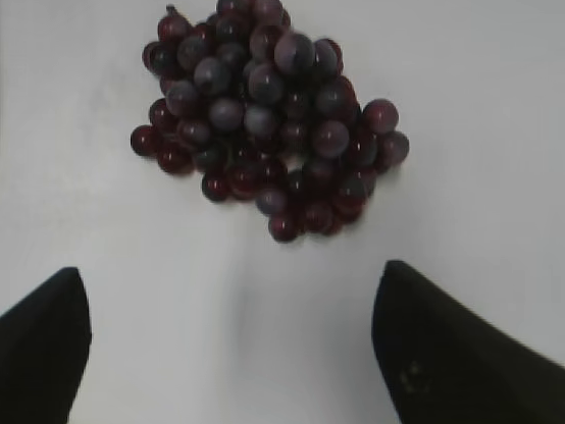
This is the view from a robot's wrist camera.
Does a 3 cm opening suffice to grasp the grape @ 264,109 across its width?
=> yep
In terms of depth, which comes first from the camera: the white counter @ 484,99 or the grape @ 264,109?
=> the grape
